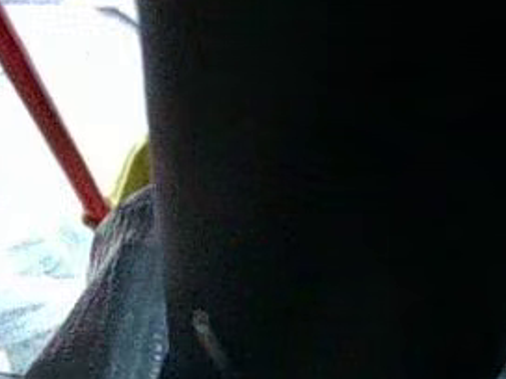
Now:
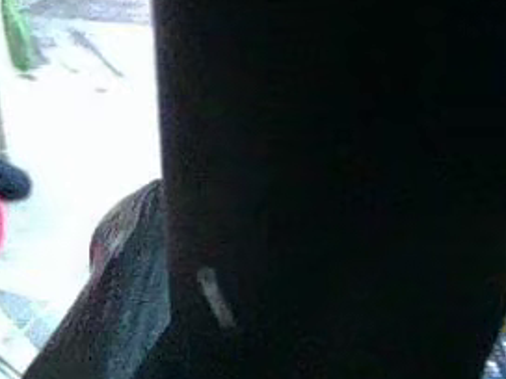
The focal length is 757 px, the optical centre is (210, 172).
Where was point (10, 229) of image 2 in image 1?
out of view
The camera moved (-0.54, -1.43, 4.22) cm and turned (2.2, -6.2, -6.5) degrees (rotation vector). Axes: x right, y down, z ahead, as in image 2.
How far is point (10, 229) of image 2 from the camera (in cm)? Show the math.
In image 1: out of view, so can't triangulate
Depth ≈ 132.7 cm
